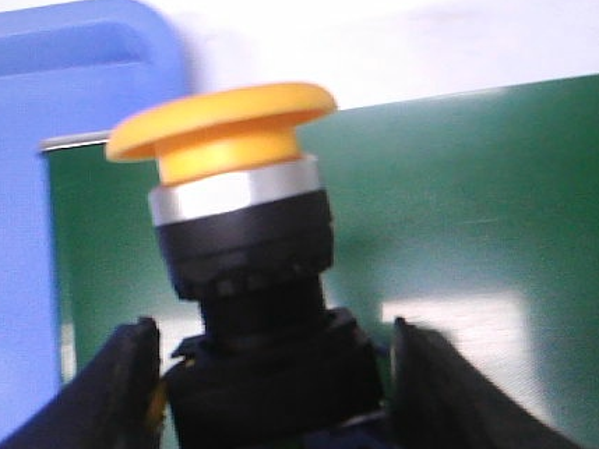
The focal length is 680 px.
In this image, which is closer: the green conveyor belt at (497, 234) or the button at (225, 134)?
button
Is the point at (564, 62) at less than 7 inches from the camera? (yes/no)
No.
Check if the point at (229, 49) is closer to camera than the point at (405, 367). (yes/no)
No.
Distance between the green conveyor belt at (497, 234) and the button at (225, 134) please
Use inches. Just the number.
6.9
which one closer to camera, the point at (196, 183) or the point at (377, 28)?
point at (196, 183)
